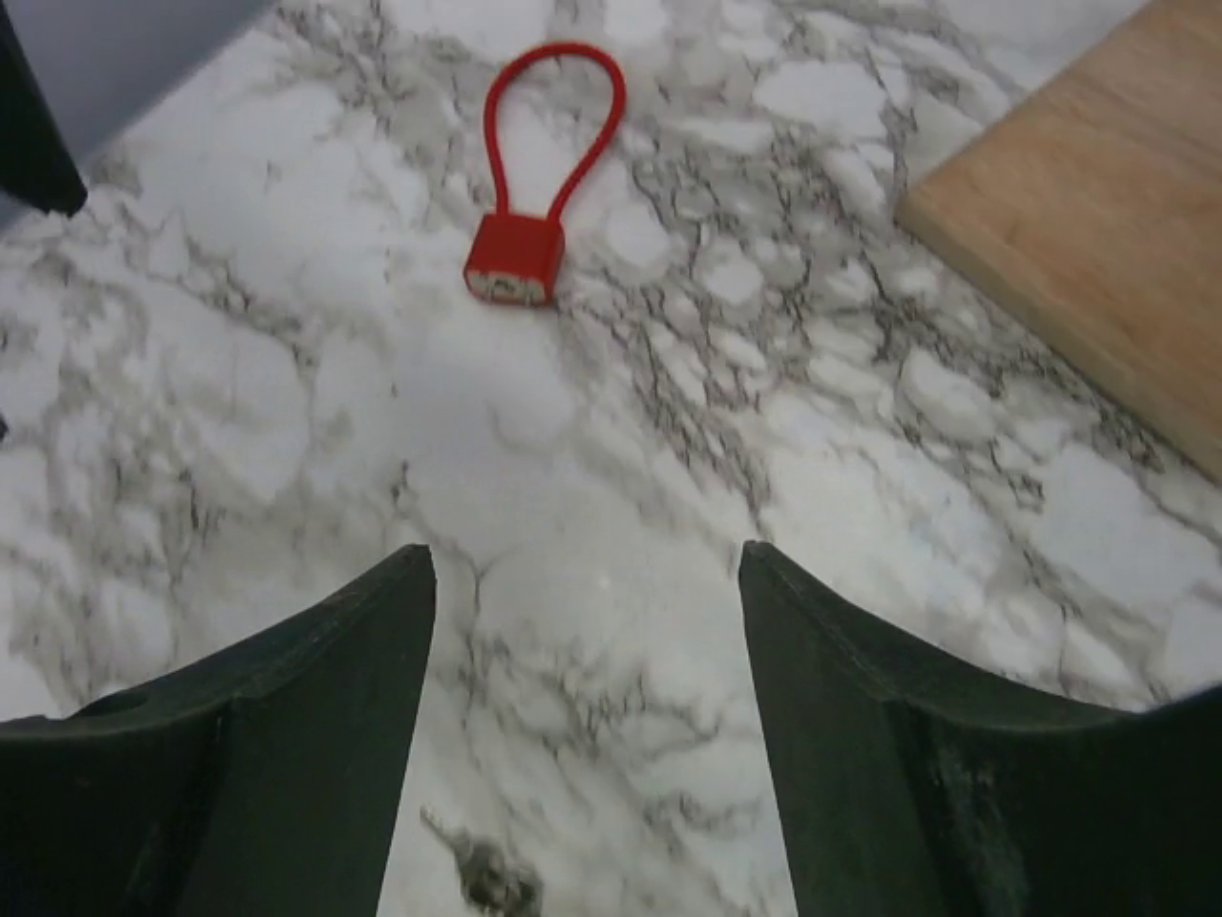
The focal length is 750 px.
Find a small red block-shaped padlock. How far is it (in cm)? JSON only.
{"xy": [510, 268], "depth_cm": 28.5}
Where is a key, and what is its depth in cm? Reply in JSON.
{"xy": [499, 887], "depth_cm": 22.9}
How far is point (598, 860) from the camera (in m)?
0.229
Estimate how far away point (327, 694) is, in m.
0.095
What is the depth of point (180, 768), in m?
0.063
